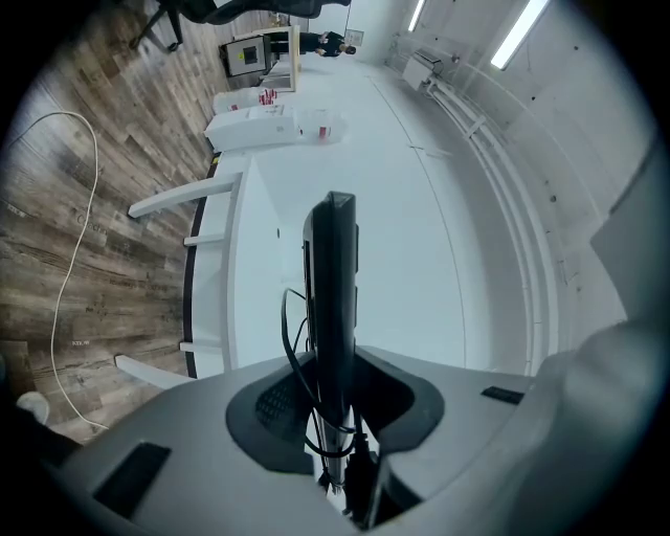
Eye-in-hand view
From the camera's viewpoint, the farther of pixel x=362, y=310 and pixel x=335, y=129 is pixel x=335, y=129.
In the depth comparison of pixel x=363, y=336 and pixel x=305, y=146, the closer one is pixel x=363, y=336.
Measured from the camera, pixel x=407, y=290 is 110 centimetres away.
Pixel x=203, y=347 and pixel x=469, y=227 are 252 centimetres apart.
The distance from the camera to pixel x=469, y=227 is 130 centimetres.
